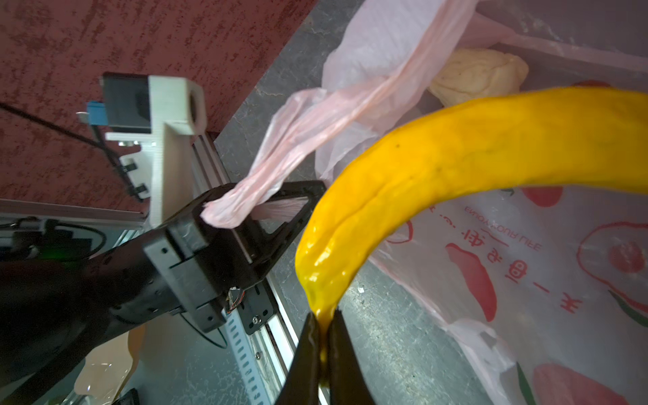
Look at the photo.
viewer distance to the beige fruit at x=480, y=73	213 mm
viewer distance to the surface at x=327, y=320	83 mm
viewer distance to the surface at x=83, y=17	313 mm
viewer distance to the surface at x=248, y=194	103 mm
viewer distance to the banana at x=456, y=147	66 mm
